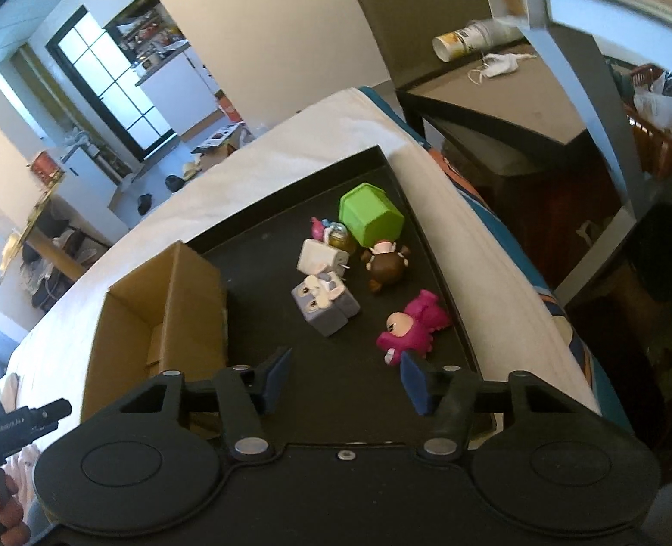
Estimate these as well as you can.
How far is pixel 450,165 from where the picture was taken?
37.6 centimetres
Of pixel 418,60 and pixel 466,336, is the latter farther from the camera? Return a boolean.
False
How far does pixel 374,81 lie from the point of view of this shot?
144.9 centimetres
